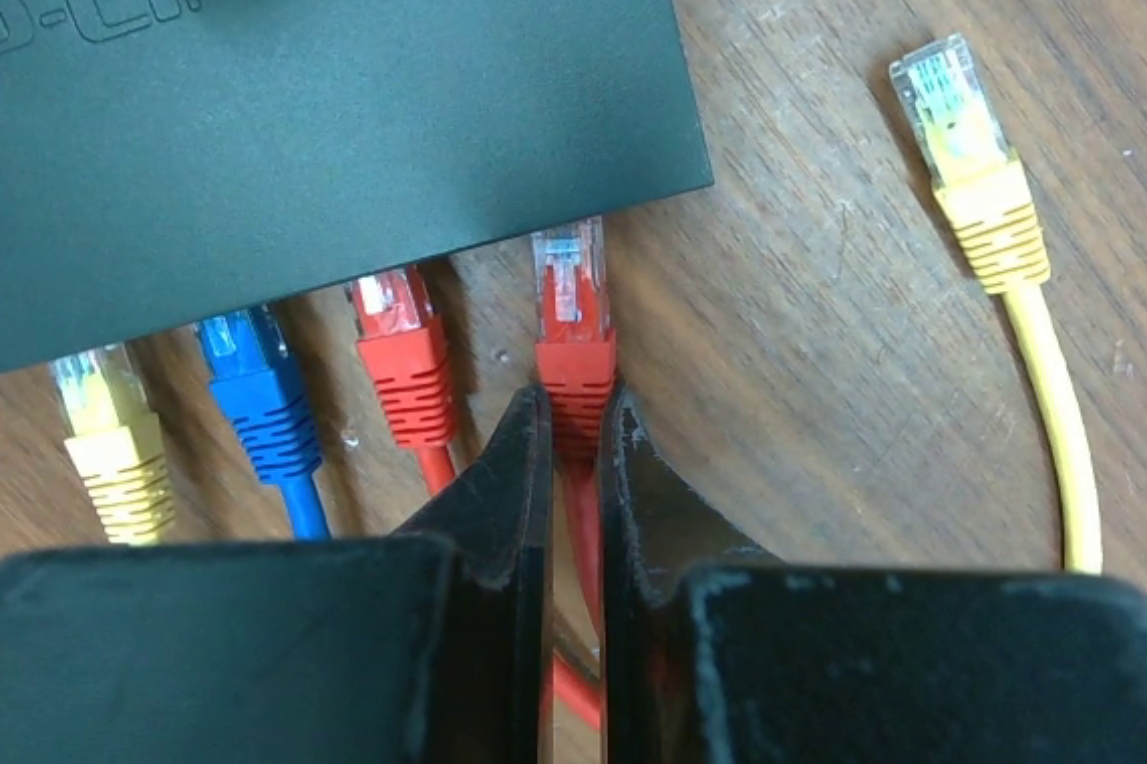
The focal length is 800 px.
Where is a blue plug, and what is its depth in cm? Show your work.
Location: (256, 387)
Edges: (238, 437), (309, 416)
Size in the image = sqrt((309 - 238)**2 + (437 - 416)**2) = 74 px
True size ~ 1.3 cm
Depth = focal length * true size / size in the image = 800 * 1.3 / 74 = 14.1 cm
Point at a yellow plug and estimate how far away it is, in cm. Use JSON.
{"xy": [117, 447], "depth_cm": 14.0}
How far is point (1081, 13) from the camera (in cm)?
12.8
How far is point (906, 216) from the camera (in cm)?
13.9
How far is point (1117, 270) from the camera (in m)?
0.14
